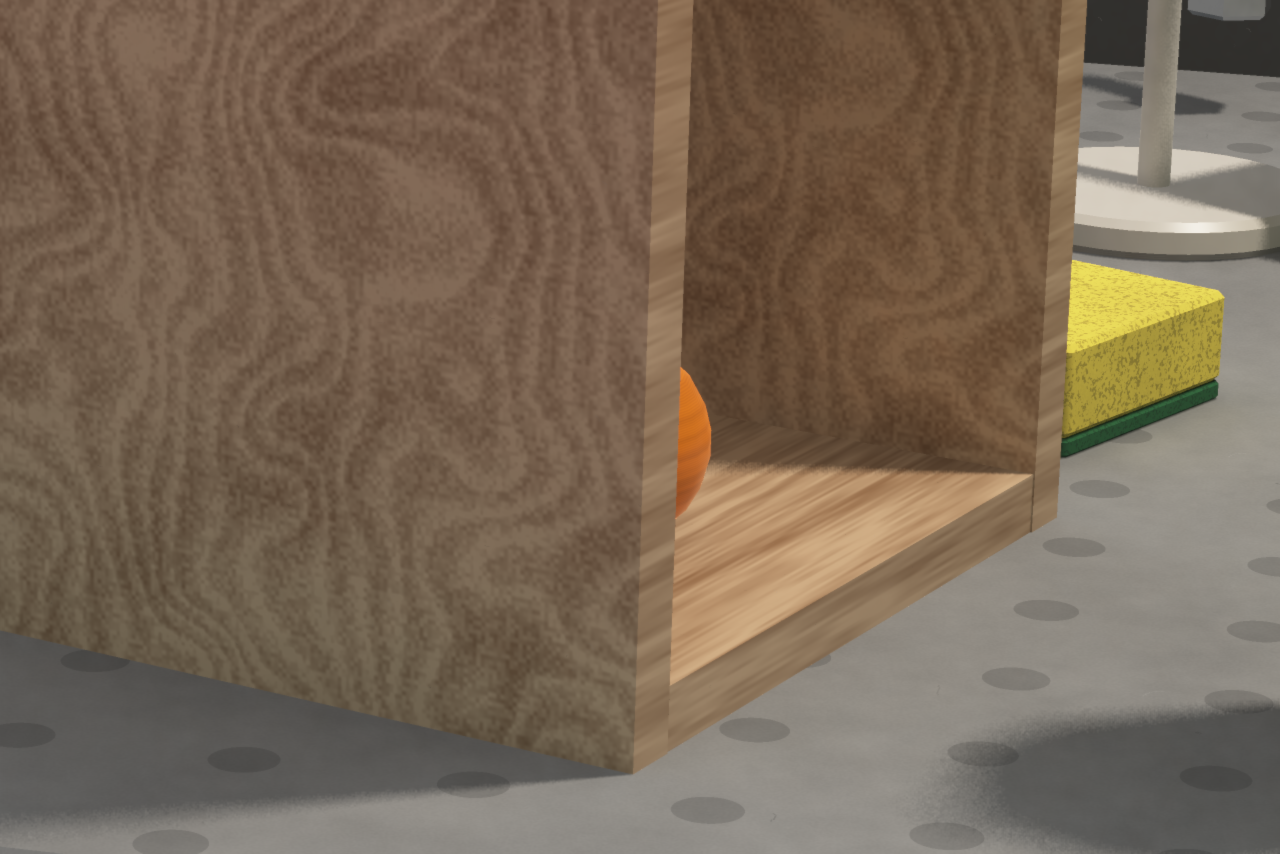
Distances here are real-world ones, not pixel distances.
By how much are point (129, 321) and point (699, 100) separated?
0.24m

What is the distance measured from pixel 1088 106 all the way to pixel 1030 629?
668mm

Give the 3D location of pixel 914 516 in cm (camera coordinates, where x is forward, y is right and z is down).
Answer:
(133.7, 7.8, 2.5)

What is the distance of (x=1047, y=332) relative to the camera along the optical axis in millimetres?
1370

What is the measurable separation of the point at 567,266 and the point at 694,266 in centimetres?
26.4

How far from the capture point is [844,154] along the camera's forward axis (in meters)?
1.39

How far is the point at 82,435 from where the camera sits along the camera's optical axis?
124.4cm

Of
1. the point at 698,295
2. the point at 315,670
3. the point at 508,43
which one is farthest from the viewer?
the point at 698,295

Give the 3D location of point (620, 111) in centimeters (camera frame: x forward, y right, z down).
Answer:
(114.0, -0.5, -7.6)

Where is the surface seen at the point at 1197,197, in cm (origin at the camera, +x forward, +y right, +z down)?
(173.1, 20.4, -8.4)

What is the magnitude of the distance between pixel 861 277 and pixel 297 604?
246 mm

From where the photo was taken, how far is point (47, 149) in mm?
1227

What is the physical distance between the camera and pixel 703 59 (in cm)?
140.1

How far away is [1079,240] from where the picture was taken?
1.70 m

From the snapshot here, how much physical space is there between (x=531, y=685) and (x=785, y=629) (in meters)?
0.09

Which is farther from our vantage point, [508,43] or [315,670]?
[315,670]

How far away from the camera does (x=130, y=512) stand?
1.24 m

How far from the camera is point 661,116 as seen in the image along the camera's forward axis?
113.9 cm

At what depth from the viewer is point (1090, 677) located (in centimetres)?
126.4

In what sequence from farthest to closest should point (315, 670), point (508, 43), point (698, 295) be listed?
point (698, 295) → point (315, 670) → point (508, 43)

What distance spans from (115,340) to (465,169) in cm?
12.1

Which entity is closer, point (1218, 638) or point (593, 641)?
point (593, 641)

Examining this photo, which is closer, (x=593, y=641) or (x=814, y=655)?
(x=593, y=641)
